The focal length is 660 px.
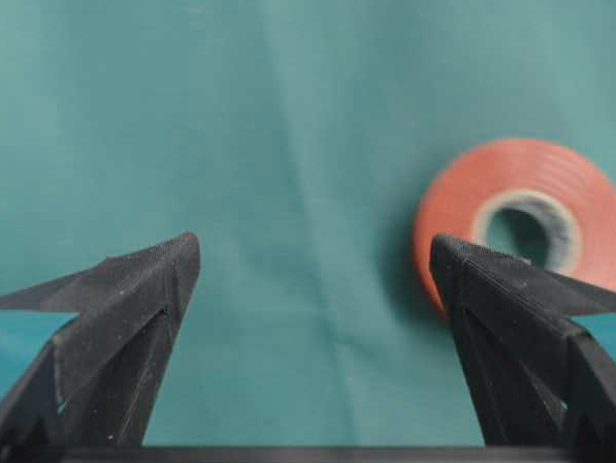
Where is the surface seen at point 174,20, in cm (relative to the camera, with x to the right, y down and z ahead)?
(-5.3, -8.4, 25.9)

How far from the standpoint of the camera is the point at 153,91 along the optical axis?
25.3cm

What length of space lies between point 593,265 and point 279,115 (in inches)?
4.94

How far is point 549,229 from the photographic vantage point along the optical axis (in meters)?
0.241

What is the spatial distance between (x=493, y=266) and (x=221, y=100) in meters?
0.154

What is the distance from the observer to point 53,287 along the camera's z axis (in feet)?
0.393

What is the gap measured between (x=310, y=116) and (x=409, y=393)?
109mm

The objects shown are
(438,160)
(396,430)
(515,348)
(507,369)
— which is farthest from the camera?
(438,160)

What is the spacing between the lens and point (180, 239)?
157 millimetres

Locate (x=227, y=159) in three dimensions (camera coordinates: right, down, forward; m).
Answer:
(-0.031, -0.027, 0.248)

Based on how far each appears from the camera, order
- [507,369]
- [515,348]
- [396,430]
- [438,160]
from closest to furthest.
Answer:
1. [515,348]
2. [507,369]
3. [396,430]
4. [438,160]

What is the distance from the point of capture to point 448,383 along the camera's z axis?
0.769ft

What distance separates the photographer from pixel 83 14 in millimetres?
258

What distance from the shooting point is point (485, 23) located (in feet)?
0.864

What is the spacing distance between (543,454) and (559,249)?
163 millimetres

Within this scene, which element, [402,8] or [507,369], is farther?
[402,8]

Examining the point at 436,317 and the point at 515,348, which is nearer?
the point at 515,348

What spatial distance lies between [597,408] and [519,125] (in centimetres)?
18.6

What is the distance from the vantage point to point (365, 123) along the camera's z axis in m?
0.253

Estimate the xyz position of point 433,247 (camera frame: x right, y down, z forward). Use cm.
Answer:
(3.1, 0.4, 16.2)

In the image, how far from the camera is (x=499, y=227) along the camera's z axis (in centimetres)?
24.6

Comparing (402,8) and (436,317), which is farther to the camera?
(402,8)

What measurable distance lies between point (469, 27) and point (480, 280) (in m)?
0.168
